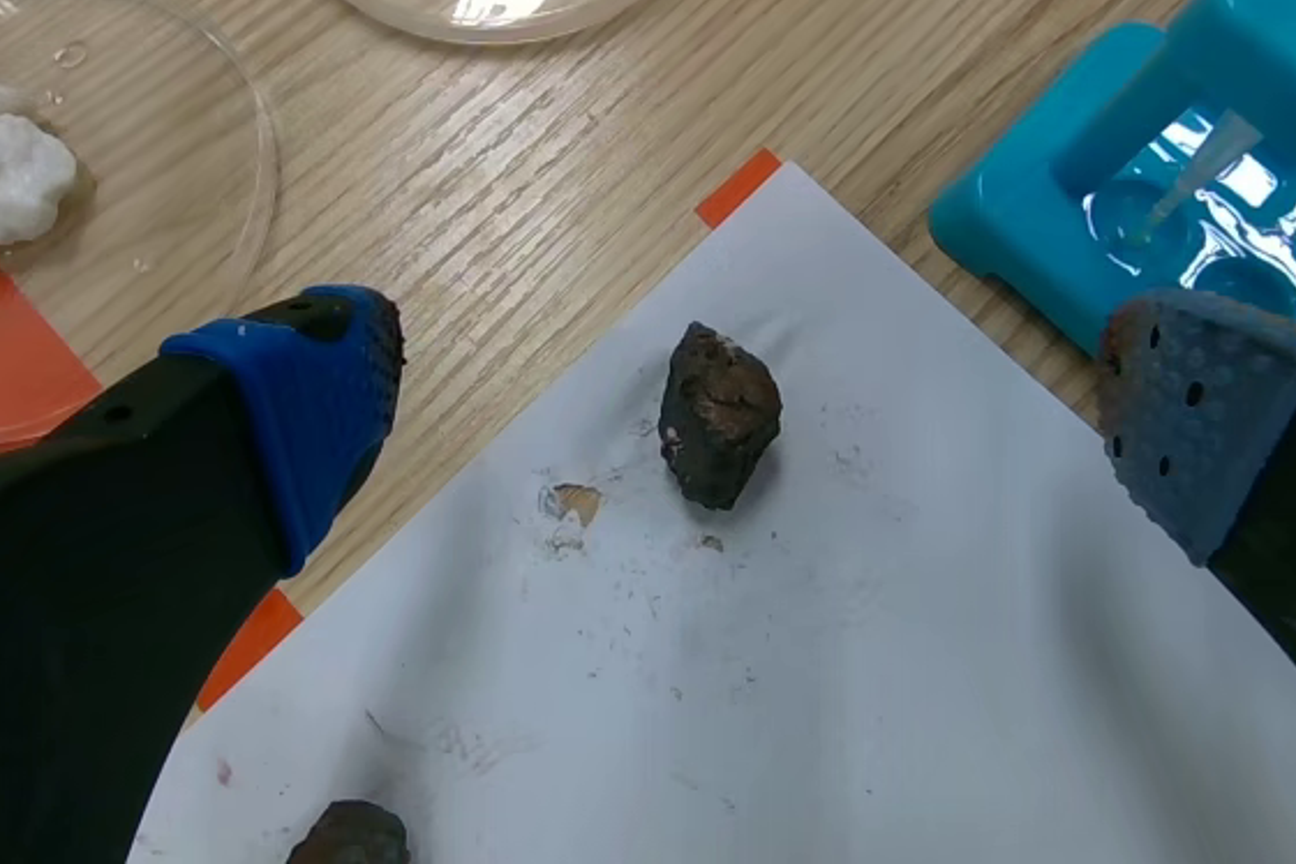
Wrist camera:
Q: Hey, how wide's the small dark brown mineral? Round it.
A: 0.02 m wide.
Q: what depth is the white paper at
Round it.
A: 0.15 m, roughly.
